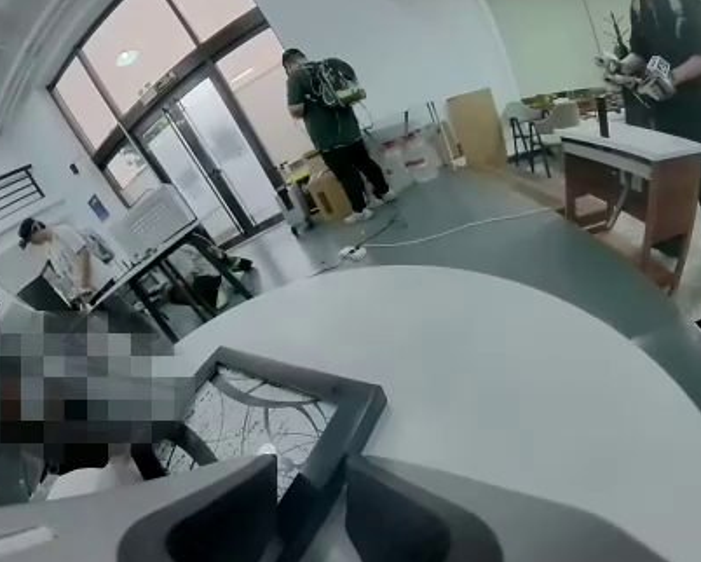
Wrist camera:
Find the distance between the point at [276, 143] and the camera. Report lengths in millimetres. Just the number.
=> 3344
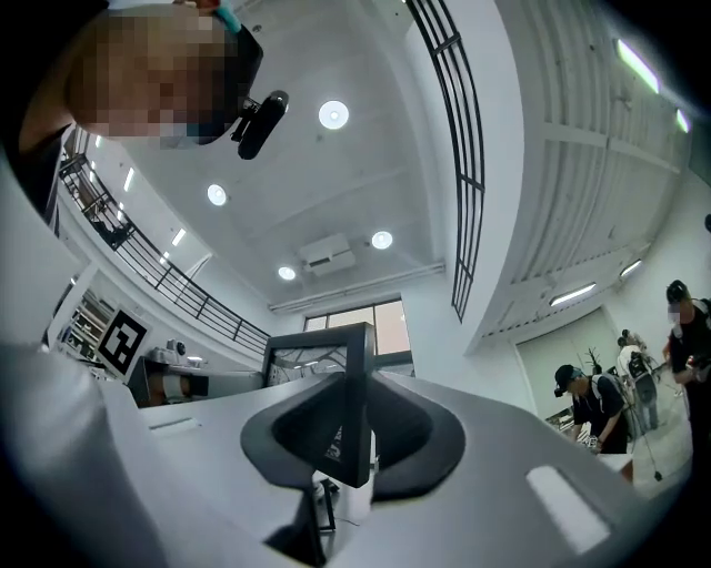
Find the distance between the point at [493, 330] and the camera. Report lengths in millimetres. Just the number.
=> 2895
